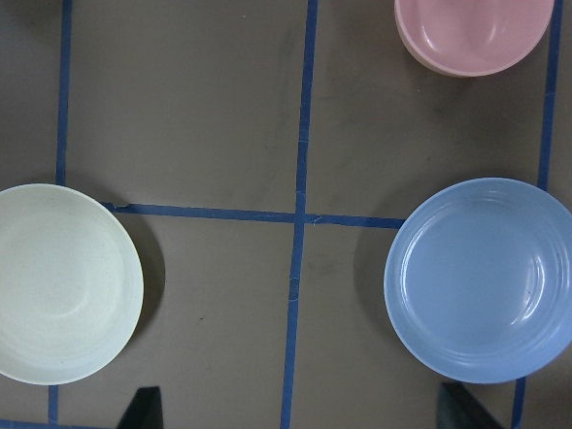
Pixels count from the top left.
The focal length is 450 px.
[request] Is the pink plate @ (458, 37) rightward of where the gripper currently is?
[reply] Yep
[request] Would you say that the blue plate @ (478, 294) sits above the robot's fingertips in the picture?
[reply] Yep.
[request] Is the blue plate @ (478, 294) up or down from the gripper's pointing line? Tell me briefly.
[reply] Go down.
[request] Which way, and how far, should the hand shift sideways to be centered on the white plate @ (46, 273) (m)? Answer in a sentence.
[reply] The off-center distance of the white plate @ (46, 273) from the gripper centerline is 0.236 meters left.
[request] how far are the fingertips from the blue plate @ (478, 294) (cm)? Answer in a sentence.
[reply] From the end effector fingertips to the blue plate @ (478, 294) it is 35.9 centimeters.
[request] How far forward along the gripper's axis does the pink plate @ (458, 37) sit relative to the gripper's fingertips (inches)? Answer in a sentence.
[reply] The remaining forward travel before the fingers are even with the pink plate @ (458, 37) is 11.9 inches.
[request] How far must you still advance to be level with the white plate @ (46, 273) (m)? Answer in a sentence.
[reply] In the pointing direction, the distance still to close between the jaws and the white plate @ (46, 273) is 0.304 meters.
